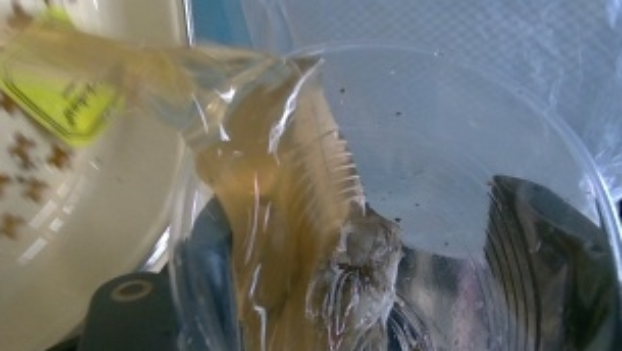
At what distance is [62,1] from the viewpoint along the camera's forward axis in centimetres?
12.4

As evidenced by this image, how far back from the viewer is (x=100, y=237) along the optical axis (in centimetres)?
13.1

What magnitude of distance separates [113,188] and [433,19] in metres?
0.11

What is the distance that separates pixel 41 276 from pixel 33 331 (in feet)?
0.06

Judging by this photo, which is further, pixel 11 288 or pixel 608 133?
pixel 608 133

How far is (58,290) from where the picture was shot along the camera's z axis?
11.7cm

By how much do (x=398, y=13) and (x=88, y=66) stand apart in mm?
94

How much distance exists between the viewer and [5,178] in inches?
4.57

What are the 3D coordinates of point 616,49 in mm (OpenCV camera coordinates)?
(94, -38, 129)

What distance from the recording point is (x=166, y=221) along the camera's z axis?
138 millimetres

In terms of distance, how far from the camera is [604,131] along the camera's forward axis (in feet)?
0.45

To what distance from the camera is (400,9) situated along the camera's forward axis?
0.472ft

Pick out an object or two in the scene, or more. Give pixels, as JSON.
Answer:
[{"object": "clear plastic cup", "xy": [404, 272]}]

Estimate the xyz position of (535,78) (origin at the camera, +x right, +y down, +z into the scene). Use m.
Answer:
(0.066, -0.028, 0.126)

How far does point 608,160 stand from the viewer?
141 mm

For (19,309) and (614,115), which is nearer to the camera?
(19,309)

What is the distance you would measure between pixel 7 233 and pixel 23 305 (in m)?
0.02
